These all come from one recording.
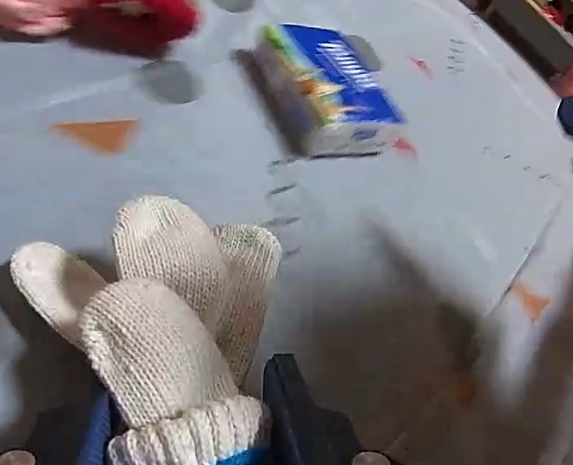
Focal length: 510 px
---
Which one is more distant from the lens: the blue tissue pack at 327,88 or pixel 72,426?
The blue tissue pack at 327,88
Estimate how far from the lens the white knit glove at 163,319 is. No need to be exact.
11 cm
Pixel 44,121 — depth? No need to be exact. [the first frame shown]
18 cm
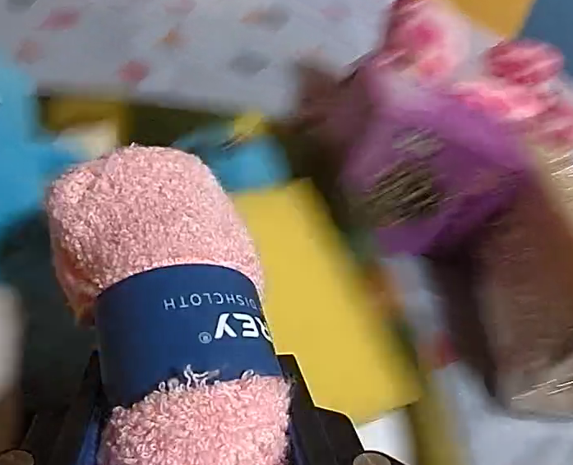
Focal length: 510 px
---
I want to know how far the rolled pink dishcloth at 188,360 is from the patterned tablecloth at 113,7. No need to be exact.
45 cm
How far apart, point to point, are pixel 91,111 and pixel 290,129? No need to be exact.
12 cm
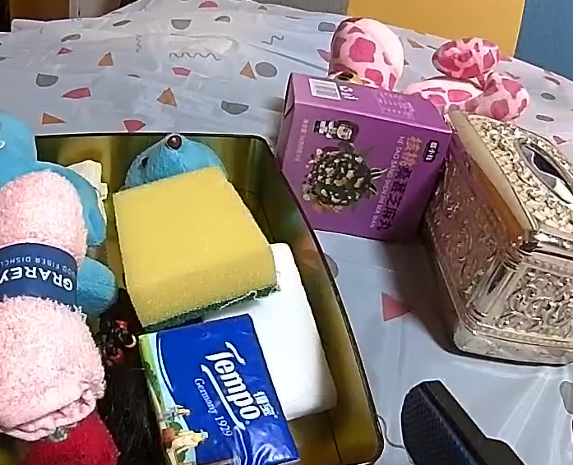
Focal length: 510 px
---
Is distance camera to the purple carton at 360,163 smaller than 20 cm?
No
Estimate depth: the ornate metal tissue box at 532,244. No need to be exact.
26 cm
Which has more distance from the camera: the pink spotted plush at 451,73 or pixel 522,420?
The pink spotted plush at 451,73
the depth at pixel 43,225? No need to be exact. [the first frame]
16 cm
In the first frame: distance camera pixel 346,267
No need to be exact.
21 cm
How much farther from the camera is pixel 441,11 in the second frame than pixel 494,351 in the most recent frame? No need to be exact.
6 cm
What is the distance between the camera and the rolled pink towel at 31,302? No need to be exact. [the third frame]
17 cm
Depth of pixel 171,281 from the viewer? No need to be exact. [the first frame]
12 cm
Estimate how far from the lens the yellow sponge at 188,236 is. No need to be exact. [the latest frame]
24 cm
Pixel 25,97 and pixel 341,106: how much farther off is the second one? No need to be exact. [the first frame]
4 cm
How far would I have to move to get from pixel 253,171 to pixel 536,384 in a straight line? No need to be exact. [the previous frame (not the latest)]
20 cm
